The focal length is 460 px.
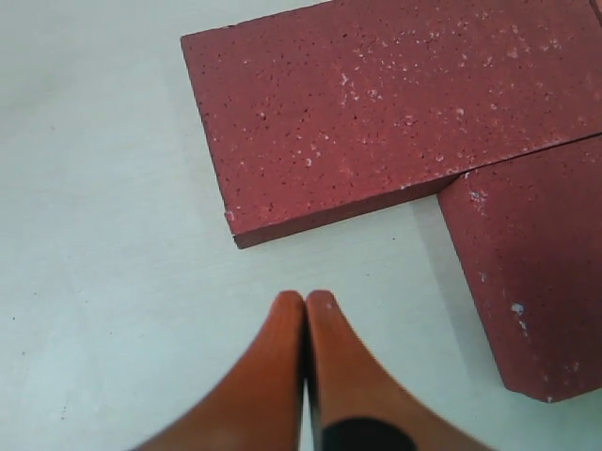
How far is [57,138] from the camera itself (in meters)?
0.30

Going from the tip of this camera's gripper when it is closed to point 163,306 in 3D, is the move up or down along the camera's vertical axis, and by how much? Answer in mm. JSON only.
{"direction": "down", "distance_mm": 29}

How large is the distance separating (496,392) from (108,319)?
8.94 inches

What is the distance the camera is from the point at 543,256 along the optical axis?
23.5 centimetres

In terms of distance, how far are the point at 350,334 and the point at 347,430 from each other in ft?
0.10

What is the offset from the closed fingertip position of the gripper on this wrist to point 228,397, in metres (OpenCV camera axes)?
(-0.013, -0.002, -0.048)

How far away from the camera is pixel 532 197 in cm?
24.2

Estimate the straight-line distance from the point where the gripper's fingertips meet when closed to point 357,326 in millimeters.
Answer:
163

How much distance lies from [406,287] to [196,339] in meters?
0.13

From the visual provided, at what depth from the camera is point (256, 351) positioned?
3.40 inches

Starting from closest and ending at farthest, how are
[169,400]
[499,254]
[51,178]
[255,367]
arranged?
[255,367] → [499,254] → [169,400] → [51,178]

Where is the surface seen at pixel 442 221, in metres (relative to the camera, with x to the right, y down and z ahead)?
(0.089, 0.011, 0.289)

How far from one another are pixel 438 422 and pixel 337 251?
0.721 ft

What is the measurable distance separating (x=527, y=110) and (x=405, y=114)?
65 mm

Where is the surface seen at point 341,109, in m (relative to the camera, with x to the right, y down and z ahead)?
(0.023, -0.052, 0.252)

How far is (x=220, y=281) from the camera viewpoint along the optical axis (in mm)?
279

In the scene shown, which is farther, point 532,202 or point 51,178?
point 51,178

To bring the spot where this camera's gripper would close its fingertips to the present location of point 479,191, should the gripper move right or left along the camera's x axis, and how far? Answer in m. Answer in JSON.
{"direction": "right", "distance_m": 0.092}

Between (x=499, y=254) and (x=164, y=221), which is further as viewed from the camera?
(x=164, y=221)

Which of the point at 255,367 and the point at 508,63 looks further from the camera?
the point at 508,63

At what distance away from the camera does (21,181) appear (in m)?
0.29

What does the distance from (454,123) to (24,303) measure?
266mm

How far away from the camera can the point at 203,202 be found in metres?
0.29

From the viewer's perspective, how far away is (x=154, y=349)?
269mm

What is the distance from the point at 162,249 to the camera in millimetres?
283

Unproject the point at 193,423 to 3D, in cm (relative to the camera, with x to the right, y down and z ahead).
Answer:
(-1.5, 3.0, 6.4)

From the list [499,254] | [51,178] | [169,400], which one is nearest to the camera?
[499,254]
